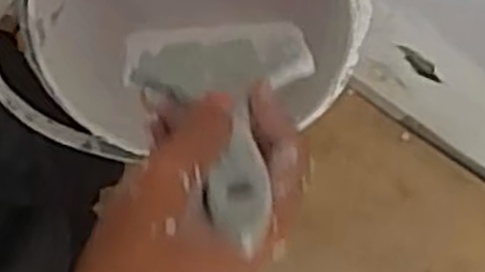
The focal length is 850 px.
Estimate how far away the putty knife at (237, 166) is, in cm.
41.3
